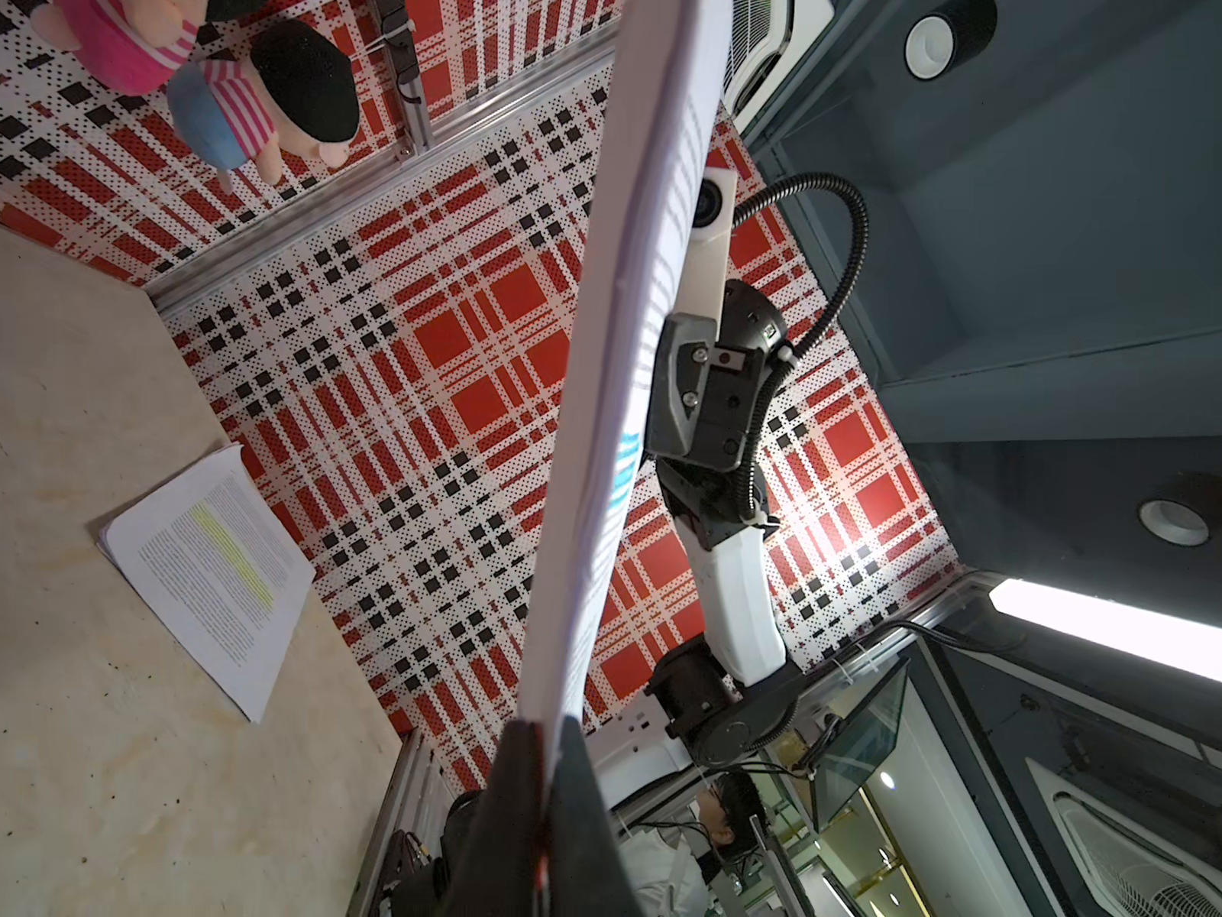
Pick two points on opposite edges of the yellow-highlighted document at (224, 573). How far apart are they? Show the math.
Real size ~ 22.0 cm
Opposite edges: (162, 484), (284, 659)
Size in the image = sqrt((284 - 162)**2 + (659 - 484)**2) = 213 px
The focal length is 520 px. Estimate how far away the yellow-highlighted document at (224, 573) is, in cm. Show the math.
Distance = focal length * real size / size in the image = 520 * 22.0 / 213 = 53.7 cm
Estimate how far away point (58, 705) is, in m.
0.332
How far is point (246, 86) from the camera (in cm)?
49.3
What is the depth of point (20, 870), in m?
0.272
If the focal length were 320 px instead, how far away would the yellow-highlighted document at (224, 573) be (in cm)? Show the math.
Distance = focal length * real size / size in the image = 320 * 22.0 / 213 = 33.1 cm
